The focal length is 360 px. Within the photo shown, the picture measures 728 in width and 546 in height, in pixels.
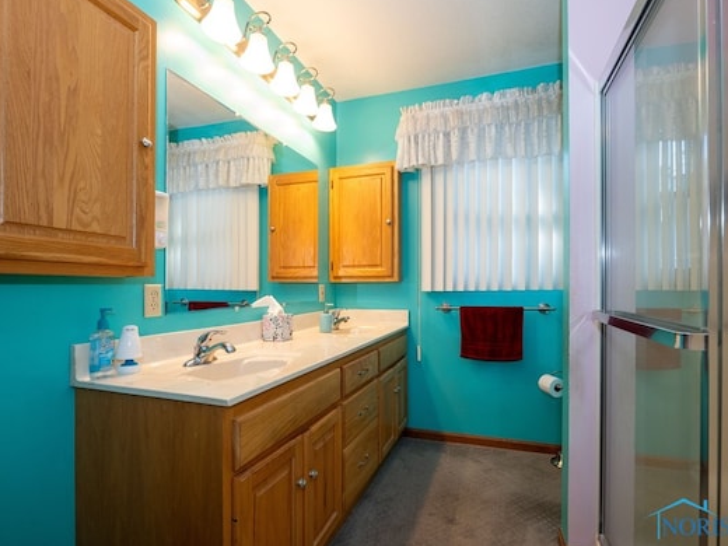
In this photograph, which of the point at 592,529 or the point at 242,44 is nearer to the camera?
the point at 592,529

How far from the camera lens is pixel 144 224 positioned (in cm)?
101

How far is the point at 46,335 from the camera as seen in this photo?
1.00 m

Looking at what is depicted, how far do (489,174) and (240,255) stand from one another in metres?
1.68

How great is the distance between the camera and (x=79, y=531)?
42.0 inches

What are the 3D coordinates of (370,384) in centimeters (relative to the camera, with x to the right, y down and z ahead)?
(3, 57, 187)

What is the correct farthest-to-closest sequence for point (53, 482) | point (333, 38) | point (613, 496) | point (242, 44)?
1. point (333, 38)
2. point (242, 44)
3. point (613, 496)
4. point (53, 482)

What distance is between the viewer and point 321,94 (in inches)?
93.8

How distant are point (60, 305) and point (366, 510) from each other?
1.55 m

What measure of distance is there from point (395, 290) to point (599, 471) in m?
1.58

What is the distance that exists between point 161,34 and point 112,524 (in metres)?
1.63

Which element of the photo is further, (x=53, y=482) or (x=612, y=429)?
(x=612, y=429)

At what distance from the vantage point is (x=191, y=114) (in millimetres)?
1485

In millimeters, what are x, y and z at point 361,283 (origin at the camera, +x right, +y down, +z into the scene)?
(-21, 76, 2738)

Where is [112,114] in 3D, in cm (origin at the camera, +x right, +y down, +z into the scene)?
(-65, -41, 92)

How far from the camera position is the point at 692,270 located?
2.76 feet

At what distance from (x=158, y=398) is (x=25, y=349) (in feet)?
1.24

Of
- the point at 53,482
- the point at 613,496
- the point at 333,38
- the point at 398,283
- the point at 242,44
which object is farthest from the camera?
the point at 398,283

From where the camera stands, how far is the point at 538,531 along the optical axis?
1648mm

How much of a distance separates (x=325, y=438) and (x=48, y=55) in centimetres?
138

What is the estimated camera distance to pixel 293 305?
224 centimetres

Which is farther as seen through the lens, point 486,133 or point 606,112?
point 486,133

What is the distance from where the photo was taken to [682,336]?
0.77 metres
